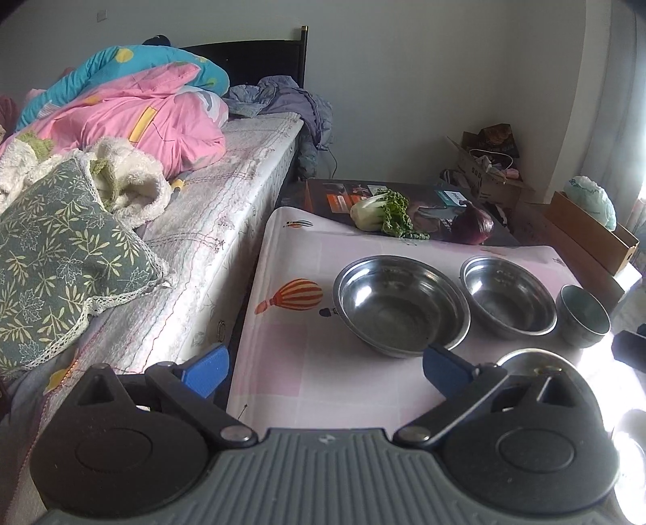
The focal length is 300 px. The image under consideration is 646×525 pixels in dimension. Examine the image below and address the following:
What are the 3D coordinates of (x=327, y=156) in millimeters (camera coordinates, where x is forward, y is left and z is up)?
(1773, -13, 744)

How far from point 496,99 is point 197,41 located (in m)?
1.872

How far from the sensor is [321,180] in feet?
2.775

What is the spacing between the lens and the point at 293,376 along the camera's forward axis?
0.308 m

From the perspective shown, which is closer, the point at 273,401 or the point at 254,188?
the point at 273,401

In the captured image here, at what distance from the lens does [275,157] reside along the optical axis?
31.62 inches

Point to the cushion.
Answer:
(60,258)

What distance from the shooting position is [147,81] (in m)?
0.510

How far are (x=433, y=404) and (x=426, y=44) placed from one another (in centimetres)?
183.7

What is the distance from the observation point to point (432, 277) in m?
0.385

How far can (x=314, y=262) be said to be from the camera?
463mm

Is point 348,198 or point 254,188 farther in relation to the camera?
point 348,198

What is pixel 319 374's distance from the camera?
0.313 metres

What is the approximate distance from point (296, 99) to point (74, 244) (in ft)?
4.294

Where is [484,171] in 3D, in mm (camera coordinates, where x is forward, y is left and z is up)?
(1424, -876, 578)

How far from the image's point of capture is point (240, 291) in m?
0.602

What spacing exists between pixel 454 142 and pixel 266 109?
1171 mm

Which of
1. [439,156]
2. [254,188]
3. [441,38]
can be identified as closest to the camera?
[254,188]
